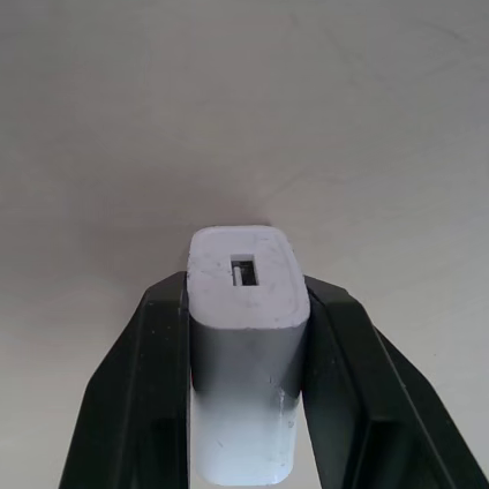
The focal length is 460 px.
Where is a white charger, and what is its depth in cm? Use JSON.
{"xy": [246, 362], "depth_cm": 8.0}
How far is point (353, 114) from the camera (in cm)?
9.0
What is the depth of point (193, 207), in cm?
10.1
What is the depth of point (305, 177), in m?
0.10
